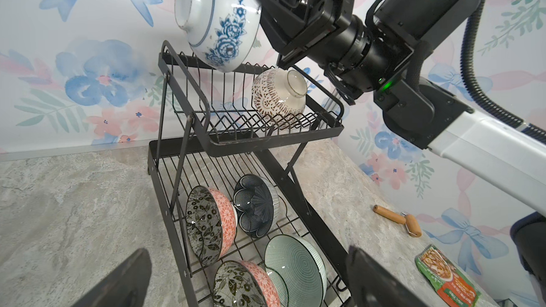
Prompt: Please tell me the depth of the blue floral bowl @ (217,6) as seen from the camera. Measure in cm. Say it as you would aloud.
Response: Nineteen centimetres

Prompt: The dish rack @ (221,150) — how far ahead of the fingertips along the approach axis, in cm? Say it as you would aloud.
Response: Thirteen centimetres

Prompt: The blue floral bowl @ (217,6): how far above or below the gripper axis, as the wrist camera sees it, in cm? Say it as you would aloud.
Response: Up ten centimetres

